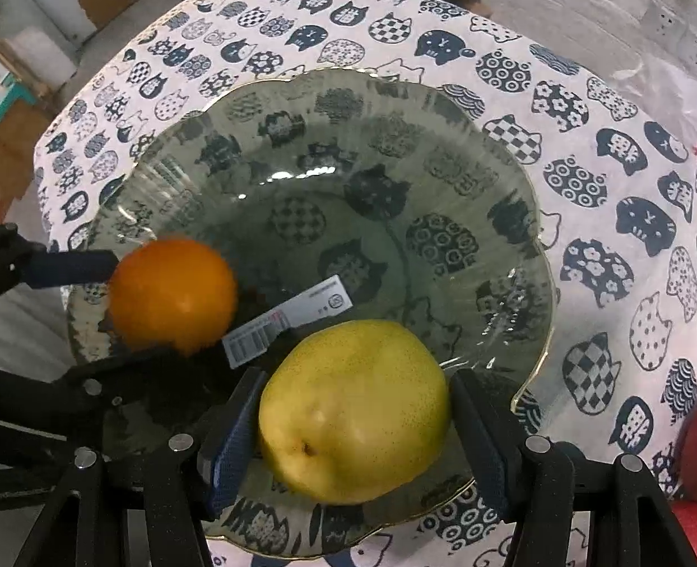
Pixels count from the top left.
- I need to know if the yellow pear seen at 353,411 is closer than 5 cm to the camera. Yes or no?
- no
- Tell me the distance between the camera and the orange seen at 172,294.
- The depth is 13.8 cm.
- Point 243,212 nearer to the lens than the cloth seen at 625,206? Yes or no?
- no
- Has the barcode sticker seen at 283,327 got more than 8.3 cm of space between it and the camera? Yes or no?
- yes
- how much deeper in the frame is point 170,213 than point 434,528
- Around 10.0 cm deeper.
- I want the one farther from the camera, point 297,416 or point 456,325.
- Farther: point 456,325
